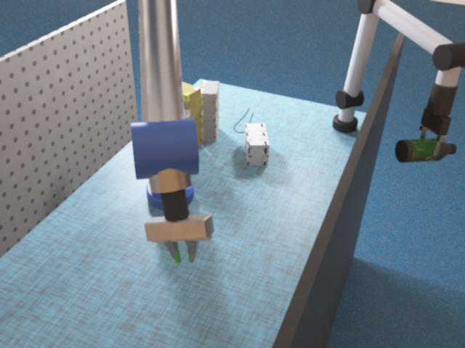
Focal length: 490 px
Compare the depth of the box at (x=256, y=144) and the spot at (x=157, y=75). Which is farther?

the box at (x=256, y=144)

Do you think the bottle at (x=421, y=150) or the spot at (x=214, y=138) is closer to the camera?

the bottle at (x=421, y=150)

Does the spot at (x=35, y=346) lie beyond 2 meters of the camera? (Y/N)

N

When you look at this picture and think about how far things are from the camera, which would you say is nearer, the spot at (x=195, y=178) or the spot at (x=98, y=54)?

the spot at (x=195, y=178)

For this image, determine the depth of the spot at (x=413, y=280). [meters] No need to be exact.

2.1 meters

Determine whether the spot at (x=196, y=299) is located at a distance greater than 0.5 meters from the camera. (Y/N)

Y

